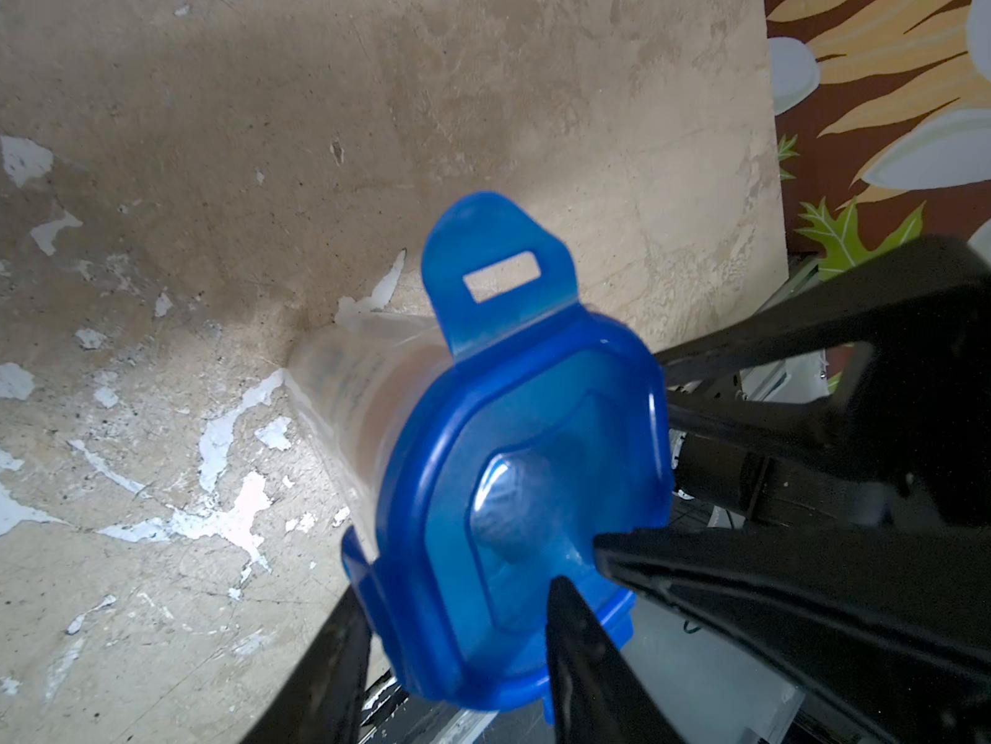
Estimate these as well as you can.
The blue lid located at [529, 463] right of the gripper? yes
